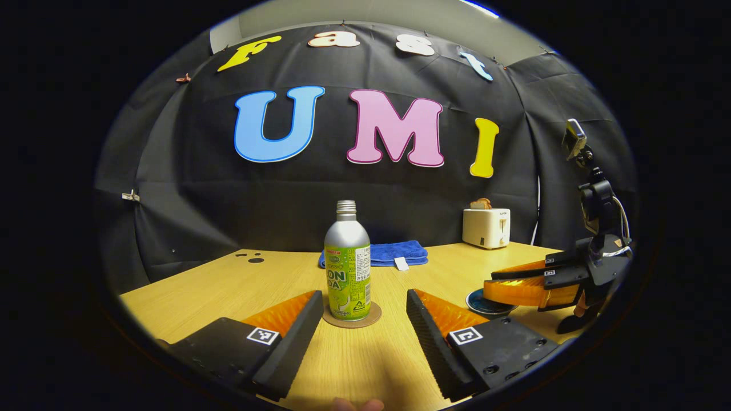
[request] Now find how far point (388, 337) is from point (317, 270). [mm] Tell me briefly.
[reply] The straight-line distance between point (317, 270) and point (388, 337) is 304 millimeters.
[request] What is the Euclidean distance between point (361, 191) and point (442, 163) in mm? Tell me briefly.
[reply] Taking depth into account, point (361, 191) and point (442, 163) are 341 millimeters apart.
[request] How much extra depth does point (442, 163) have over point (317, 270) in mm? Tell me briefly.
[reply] The front-to-back separation from point (317, 270) back to point (442, 163) is 204 millimeters.
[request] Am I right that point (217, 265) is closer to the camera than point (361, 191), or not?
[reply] Yes
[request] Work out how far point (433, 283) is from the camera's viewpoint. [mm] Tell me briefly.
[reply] Point (433, 283) sits 343 millimeters from the camera.
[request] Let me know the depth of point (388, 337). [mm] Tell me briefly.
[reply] The z-distance from the camera to point (388, 337) is 183 millimeters.
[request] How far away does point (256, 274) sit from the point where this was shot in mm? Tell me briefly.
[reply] Point (256, 274) is at a depth of 367 millimeters.
